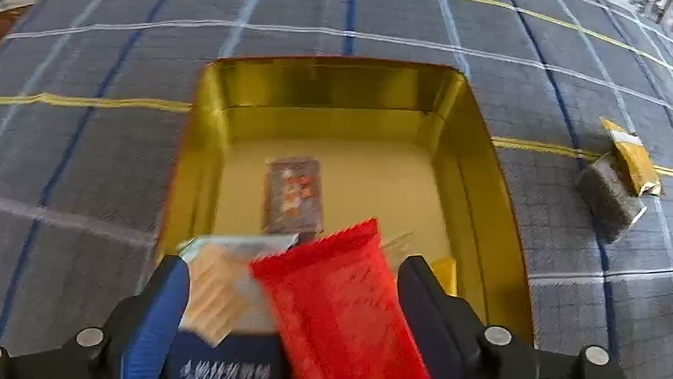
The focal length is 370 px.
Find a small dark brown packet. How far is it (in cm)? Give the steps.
Location: (294, 192)
Edges: (264, 198), (321, 198)
Span in the image = 321 - 264 = 57 px
Real span ~ 3.2 cm
Depth = focal length * real span / span in the image = 370 * 3.2 / 57 = 20.8 cm
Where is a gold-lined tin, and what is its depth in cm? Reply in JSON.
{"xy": [471, 141], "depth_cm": 22.0}
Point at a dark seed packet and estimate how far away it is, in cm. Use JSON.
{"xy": [608, 198], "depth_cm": 20.2}
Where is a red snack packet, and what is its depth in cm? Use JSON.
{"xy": [350, 335], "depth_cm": 13.8}
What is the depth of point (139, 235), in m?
0.22
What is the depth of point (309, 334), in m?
0.14
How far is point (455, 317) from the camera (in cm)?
7.8
